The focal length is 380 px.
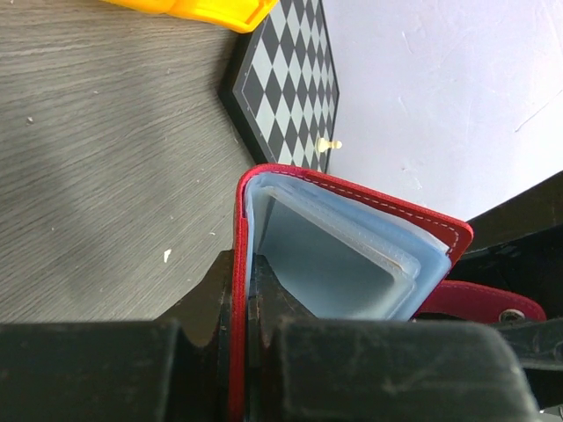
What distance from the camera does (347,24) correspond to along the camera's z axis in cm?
65.2

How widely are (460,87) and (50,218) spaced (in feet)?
2.147

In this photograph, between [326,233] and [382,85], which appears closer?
[326,233]

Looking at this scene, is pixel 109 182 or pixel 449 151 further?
pixel 449 151

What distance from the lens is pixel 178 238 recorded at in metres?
0.280

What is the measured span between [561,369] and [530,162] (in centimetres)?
63.0

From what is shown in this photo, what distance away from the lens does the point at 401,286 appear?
126 millimetres

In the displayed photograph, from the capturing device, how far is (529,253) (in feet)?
0.585

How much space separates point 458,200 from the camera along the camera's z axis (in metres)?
0.730

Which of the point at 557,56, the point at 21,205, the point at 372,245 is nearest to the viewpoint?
the point at 372,245

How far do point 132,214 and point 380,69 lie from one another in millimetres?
566

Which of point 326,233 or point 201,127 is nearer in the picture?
point 326,233

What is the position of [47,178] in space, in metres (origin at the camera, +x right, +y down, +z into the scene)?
(-0.113, -0.016, 0.173)

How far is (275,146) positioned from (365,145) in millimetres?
374

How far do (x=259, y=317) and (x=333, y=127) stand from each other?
62.0 cm

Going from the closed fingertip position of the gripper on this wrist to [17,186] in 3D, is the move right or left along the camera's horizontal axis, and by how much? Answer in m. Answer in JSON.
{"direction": "left", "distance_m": 0.102}

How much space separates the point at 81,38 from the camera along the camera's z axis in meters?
0.189

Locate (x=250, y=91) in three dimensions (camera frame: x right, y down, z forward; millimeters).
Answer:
(-28, -107, 339)

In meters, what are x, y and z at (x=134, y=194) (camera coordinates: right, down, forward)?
(-0.093, -0.010, 0.232)

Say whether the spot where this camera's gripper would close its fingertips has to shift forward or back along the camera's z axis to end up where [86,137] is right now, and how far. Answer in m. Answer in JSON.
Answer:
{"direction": "forward", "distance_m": 0.047}

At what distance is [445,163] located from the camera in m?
0.708

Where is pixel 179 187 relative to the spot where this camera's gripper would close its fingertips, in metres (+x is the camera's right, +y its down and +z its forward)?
(-0.059, -0.036, 0.130)

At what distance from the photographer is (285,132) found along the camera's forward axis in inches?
17.03

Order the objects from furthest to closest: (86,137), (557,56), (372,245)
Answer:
1. (557,56)
2. (86,137)
3. (372,245)

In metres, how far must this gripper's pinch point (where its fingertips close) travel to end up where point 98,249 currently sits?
0.105

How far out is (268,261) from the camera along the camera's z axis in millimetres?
138
